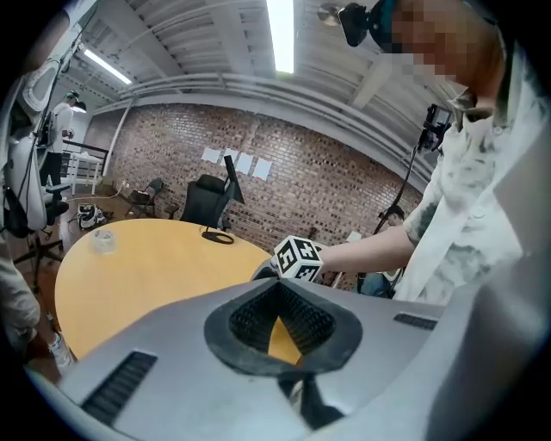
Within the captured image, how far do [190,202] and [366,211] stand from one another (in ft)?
8.164

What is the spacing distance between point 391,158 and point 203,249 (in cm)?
287.6

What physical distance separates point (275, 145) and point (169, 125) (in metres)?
2.178

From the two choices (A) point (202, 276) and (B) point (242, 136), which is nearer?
(A) point (202, 276)

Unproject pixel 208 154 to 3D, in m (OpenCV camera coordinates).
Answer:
(-1.087, -1.024, 1.826)

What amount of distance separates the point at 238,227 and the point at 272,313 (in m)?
1.936

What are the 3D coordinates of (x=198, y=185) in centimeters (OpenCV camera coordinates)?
(-89.1, -37.4, 133.2)

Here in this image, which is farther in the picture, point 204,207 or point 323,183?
point 323,183

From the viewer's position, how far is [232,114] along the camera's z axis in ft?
5.745

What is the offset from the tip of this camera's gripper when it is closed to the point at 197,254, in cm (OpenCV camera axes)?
(-37.4, 11.4, 42.7)

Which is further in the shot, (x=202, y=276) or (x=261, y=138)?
(x=261, y=138)

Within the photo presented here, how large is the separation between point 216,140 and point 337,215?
2260mm

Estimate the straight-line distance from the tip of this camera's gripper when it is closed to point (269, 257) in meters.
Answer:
0.751

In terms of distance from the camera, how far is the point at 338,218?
1.893m

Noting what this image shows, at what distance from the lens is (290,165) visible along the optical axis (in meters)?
1.836

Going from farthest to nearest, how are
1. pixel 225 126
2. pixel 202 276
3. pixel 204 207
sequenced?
pixel 225 126 > pixel 204 207 > pixel 202 276

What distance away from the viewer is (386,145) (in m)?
1.493

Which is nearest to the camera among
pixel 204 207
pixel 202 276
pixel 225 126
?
pixel 202 276

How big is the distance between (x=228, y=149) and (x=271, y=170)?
0.764 m

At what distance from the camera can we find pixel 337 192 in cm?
185.5

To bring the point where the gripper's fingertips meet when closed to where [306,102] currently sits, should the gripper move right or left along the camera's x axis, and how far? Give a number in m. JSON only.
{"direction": "right", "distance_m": 0.393}

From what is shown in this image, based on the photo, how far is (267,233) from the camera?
194.3cm

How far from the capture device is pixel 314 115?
1.697 metres

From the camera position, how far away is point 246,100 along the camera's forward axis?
1.681 metres

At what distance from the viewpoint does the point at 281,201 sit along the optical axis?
1.891 m

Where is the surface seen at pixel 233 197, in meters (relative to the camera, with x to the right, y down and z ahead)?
(-0.259, -0.125, 0.758)

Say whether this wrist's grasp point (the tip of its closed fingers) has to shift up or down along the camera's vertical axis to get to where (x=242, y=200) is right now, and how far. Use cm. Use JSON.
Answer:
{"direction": "up", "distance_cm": 16.8}
